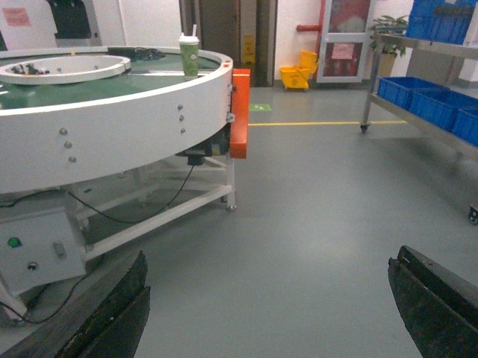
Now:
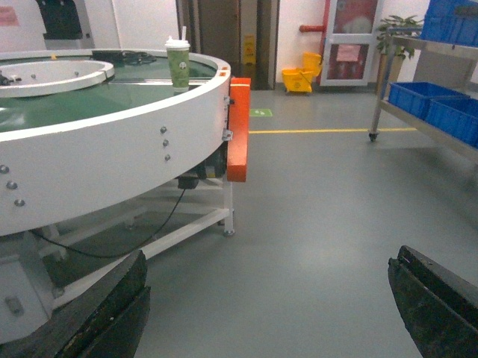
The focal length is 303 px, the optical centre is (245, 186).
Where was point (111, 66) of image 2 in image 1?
[128, 59]
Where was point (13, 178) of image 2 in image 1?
[69, 139]
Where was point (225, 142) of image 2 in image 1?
[229, 123]
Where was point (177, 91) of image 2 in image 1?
[188, 79]
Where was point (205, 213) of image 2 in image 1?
[209, 189]
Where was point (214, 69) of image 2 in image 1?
[218, 63]
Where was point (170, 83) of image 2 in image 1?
[180, 74]
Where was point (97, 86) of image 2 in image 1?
[118, 76]
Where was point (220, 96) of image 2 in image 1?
[224, 83]
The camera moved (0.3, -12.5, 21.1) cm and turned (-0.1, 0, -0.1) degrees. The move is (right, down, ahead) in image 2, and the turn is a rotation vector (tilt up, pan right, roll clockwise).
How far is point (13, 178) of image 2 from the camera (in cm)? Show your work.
Match in image 1: (69, 139)
Lens distortion: small
Corrected for the turn = (69, 139) rotated by (0.1, 0, 0.1) degrees = (69, 138)
Parallax in x = 69 - 13 = 56 px
Pixels from centre = 69 - 245 = -176 px
Depth = (focal length * move right - pixels from centre * move ahead) / parallax = (303 * 0.3 - (-176) * 21.1) / 56 = (90.9 - (-3713.6)) / 56 = 3804.5 / 56 = 67.9 cm
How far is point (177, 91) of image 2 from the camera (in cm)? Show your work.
Match in image 1: (188, 79)
Lens distortion: small
Corrected for the turn = (188, 79) rotated by (0.1, 0, 0.1) degrees = (188, 78)
Parallax in y = 78 - 91 = -13 px
Pixels from centre = 78 - 186 = -108 px
Depth = (focal length * move down - pixels from centre * move ahead) / parallax = (303 * (-12.5) - (-108) * 21.1) / (-13) = (-3787.5 - (-2278.8)) / (-13) = -1508.7 / (-13) = 116.1 cm
